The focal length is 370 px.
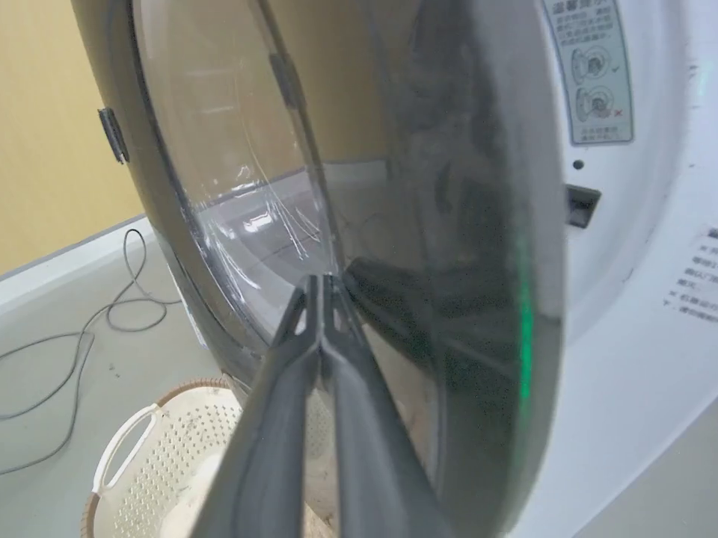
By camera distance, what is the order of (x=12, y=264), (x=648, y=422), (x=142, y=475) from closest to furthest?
(x=648, y=422)
(x=142, y=475)
(x=12, y=264)

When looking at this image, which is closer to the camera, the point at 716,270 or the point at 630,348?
the point at 716,270

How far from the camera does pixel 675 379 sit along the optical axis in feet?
0.715

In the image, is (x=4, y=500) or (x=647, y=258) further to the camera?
(x=4, y=500)

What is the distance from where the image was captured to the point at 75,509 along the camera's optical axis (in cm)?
49.3

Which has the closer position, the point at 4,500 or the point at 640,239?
the point at 640,239

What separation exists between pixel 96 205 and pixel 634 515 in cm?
129.4

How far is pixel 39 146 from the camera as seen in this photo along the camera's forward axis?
0.784 meters

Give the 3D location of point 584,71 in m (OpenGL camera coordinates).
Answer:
(0.106, 0.093, -0.180)

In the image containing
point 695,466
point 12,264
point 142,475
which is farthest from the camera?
point 12,264

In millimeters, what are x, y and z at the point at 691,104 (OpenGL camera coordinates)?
(133, 66, -154)

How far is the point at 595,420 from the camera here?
265mm

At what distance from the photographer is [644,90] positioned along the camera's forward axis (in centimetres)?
16.9

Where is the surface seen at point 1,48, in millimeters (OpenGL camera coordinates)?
(-767, 481, -664)

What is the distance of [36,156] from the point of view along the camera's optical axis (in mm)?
786

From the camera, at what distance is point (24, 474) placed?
0.523m

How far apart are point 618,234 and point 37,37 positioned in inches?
43.82

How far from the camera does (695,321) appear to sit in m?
0.195

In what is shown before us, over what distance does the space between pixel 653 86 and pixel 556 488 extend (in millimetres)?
314

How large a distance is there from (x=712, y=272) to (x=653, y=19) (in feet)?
0.375

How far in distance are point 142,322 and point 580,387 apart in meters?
0.856

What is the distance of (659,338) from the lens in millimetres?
210

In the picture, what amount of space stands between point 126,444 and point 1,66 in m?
0.866
